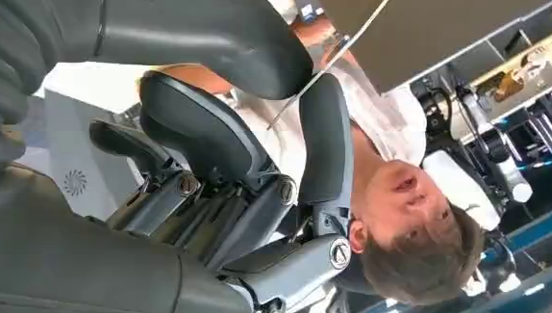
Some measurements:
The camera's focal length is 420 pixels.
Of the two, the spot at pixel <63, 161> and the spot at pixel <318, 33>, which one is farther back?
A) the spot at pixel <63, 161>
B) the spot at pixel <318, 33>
A) the spot at pixel <63, 161>
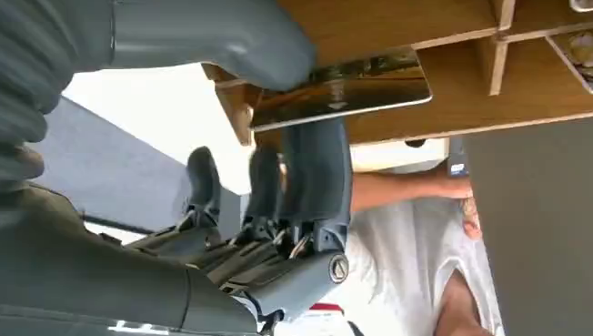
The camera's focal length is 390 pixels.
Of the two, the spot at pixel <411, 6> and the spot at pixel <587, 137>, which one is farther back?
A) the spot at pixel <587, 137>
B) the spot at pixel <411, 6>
A) the spot at pixel <587, 137>
